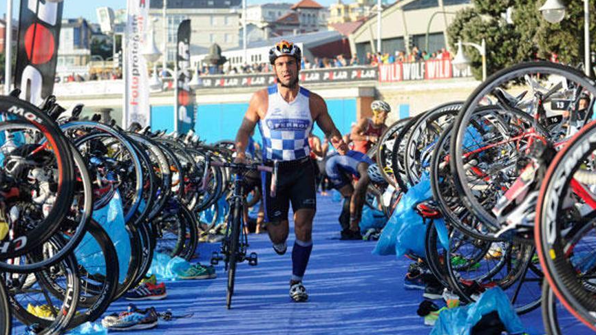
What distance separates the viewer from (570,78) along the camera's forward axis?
5.44 metres

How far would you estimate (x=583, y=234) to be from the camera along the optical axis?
15.7 feet

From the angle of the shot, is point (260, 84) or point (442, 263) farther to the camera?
point (260, 84)

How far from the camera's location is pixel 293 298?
9289 millimetres

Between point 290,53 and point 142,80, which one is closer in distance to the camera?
point 290,53

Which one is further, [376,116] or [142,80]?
[142,80]

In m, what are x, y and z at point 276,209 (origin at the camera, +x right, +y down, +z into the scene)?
(-0.18, 0.35, 9.63)

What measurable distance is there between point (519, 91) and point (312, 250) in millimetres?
37976

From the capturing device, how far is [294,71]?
9.58 meters

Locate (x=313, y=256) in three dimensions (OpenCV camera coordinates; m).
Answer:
(0.18, 1.03, 13.24)

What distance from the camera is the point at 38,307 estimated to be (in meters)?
7.30

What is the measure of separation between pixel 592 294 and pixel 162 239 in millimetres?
7305

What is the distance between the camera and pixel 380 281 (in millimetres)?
10553

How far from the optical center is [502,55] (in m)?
36.4

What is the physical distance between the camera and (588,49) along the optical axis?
2277 cm

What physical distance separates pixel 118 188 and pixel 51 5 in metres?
4.81

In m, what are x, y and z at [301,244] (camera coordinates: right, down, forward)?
(0.03, 0.64, 9.56)

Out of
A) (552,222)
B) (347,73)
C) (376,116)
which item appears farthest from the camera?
(347,73)

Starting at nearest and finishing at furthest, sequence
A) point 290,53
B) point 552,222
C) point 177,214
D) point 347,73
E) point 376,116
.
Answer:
point 552,222 < point 290,53 < point 177,214 < point 376,116 < point 347,73

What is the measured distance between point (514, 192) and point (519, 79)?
4.91 ft

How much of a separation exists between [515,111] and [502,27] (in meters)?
30.1

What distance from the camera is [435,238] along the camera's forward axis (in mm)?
8334

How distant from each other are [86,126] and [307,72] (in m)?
52.8
